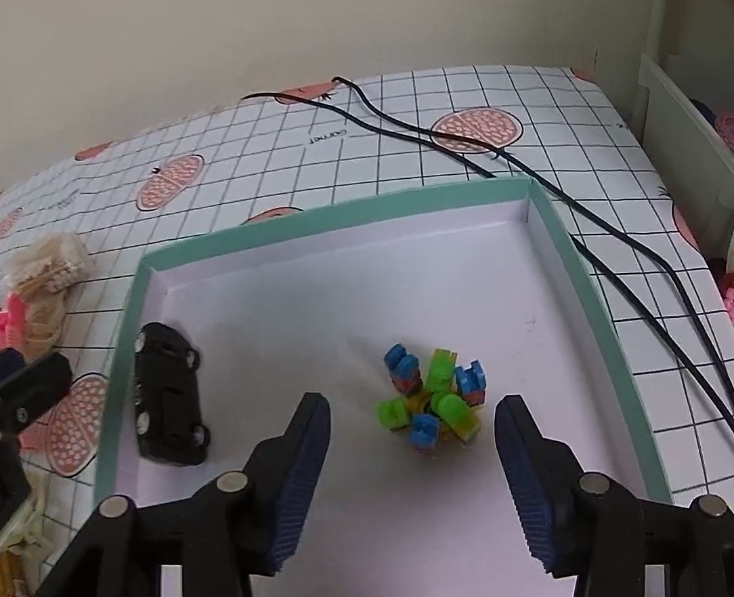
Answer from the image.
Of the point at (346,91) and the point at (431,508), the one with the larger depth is the point at (346,91).
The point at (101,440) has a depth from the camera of 17 cm.
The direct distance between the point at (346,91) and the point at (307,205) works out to 15 cm.
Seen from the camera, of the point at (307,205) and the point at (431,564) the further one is the point at (307,205).
